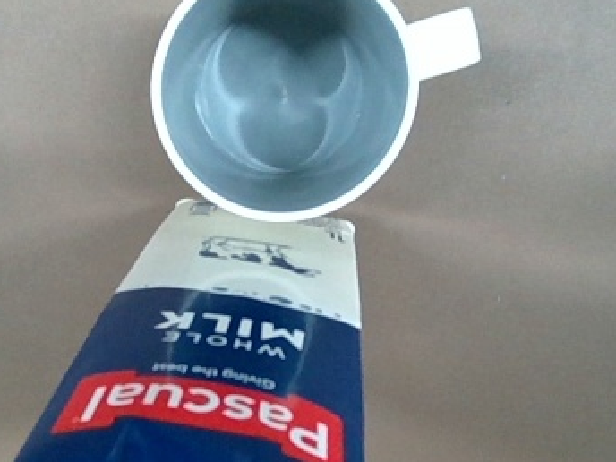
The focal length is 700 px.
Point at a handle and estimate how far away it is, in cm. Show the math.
Position in the image: (441, 42)
Edges: (434, 16), (450, 71)
Span in pixels = sqrt((450 - 434)^2 + (71 - 16)^2) = 57 px
Physical span ≈ 1.8 cm
Distance = focal length * physical span / span in pixels = 700 * 1.8 / 57 = 22.1 cm
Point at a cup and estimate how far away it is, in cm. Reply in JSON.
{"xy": [290, 68], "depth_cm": 30.0}
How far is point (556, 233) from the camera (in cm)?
31.4
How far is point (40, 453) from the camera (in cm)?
12.5
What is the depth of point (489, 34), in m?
0.293
